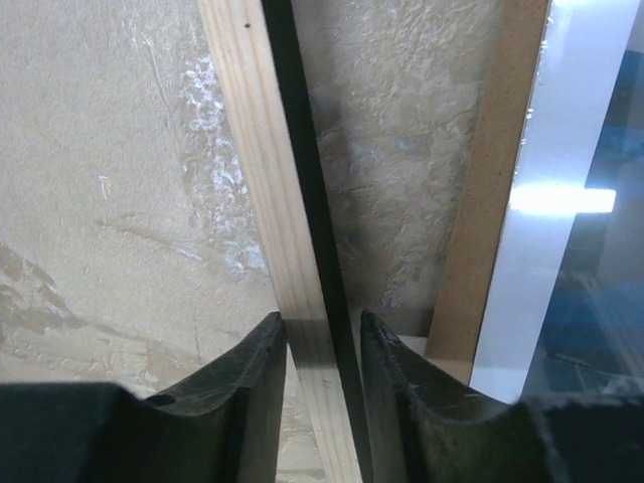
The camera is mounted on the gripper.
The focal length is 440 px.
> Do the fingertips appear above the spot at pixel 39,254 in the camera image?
No
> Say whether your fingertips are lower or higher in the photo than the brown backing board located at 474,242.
Lower
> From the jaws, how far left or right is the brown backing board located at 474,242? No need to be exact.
Right 4 cm
